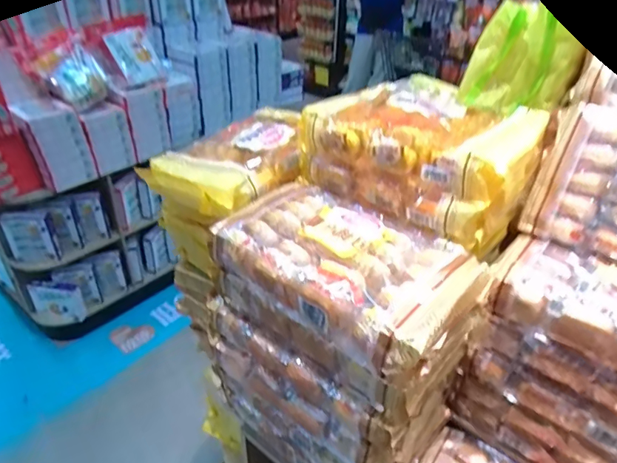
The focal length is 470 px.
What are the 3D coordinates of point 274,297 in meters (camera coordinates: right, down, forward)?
(-0.046, 0.088, 0.618)

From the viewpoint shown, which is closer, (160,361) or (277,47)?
(160,361)

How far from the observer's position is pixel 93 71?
1.399 meters

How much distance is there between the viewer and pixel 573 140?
0.628 m

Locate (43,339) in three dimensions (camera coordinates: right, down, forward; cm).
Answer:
(-119.8, 48.9, 210.8)

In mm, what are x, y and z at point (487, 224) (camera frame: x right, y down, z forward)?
(228, -9, 595)

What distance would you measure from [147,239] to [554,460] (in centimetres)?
170.1

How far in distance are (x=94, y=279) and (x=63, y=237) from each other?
0.275 meters

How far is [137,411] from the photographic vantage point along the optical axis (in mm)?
1644

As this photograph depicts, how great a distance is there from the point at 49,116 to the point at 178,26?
63.1 centimetres

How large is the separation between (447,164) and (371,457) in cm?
38.9

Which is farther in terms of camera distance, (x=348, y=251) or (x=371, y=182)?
(x=371, y=182)

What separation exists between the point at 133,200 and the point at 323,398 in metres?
1.458

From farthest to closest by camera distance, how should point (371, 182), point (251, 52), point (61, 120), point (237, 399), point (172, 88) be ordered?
point (251, 52)
point (172, 88)
point (61, 120)
point (237, 399)
point (371, 182)

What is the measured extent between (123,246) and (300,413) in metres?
1.457

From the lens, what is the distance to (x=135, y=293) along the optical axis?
209.2cm

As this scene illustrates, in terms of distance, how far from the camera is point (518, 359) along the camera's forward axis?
0.665 metres

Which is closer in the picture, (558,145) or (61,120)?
(558,145)

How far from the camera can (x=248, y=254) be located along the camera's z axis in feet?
2.021

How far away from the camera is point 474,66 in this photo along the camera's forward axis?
746 mm

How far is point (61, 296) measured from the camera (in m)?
1.894

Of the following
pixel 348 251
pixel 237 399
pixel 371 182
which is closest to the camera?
pixel 348 251

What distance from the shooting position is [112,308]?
80.25 inches
